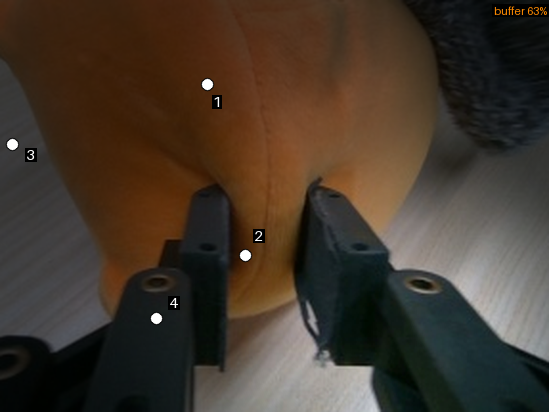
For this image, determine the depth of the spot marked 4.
About 0.060 meters.

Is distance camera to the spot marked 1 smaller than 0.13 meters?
Yes.

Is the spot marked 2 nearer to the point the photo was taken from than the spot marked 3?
Yes.

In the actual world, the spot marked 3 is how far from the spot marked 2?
About 0.165 meters.

